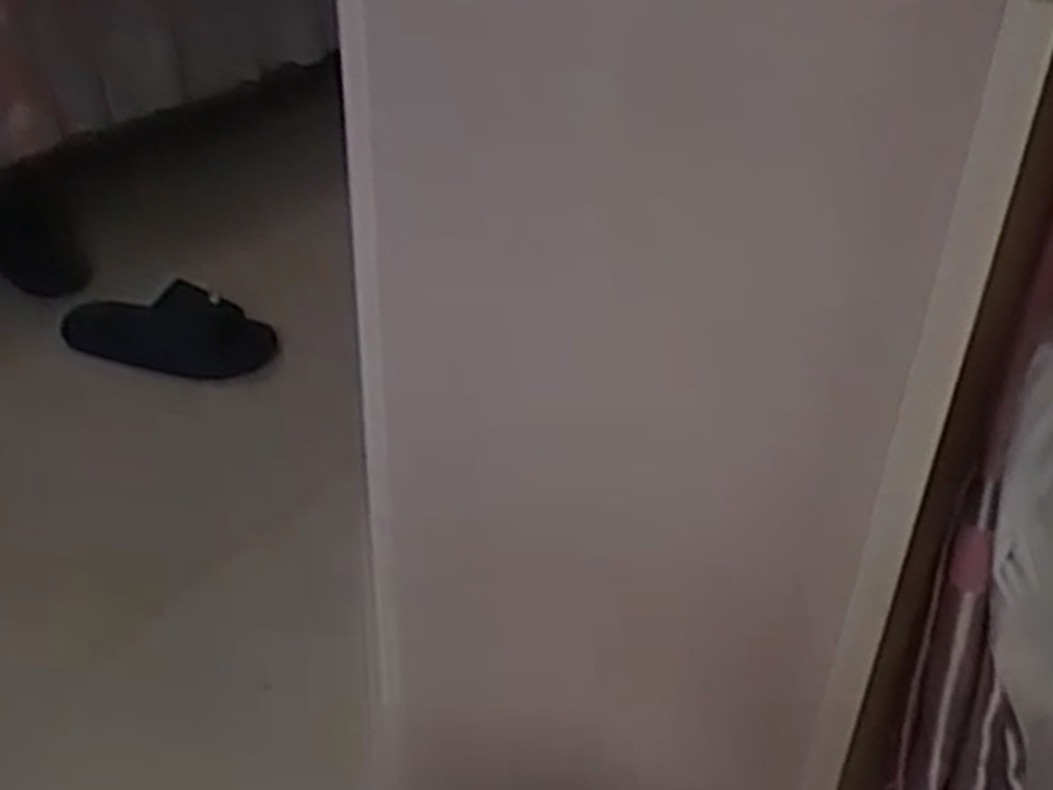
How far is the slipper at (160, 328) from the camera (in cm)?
148.9
